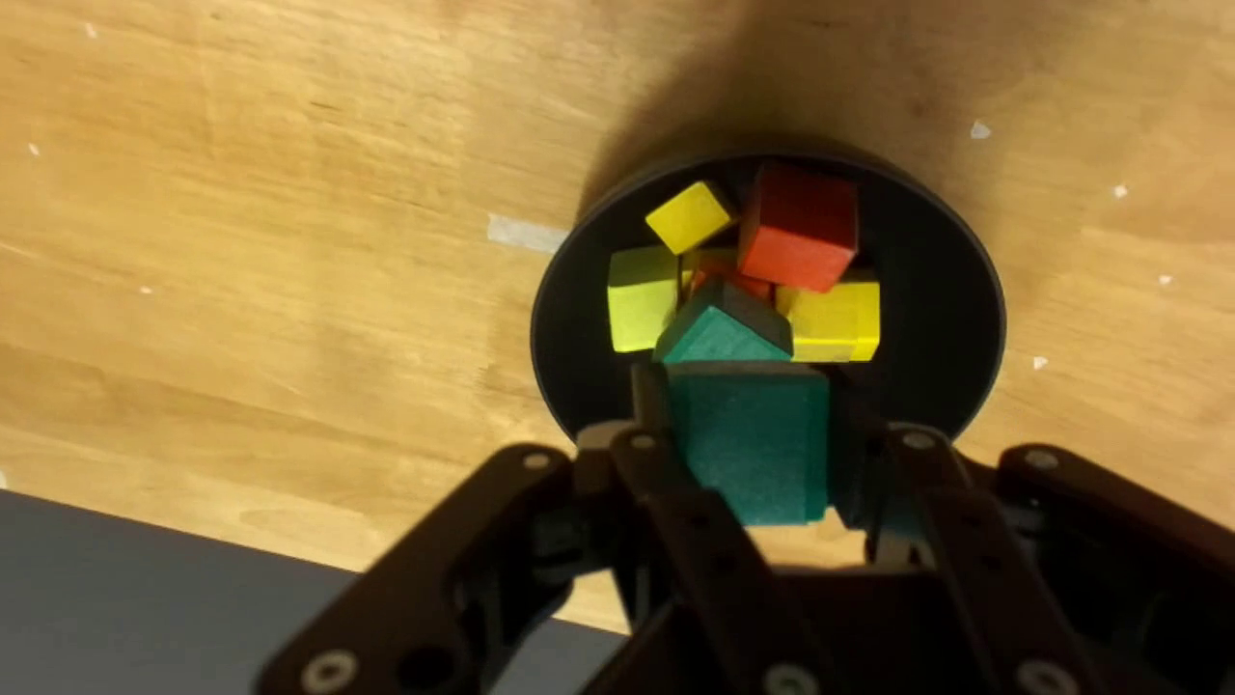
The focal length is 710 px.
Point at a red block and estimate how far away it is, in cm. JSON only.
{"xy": [800, 233], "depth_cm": 25.0}
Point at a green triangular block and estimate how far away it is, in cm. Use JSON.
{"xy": [727, 337], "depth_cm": 25.4}
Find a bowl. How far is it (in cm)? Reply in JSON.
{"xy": [950, 327], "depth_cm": 27.3}
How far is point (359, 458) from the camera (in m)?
0.42
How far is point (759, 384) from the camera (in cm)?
15.1
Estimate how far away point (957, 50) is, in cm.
25.0
